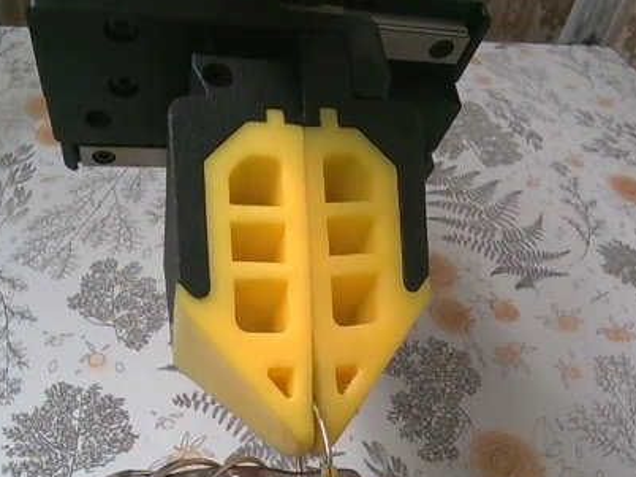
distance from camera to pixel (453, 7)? 15.2 cm
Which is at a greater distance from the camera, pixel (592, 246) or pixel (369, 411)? pixel (592, 246)
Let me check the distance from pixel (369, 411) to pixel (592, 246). 24.8 cm
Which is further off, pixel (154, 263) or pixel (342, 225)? pixel (154, 263)
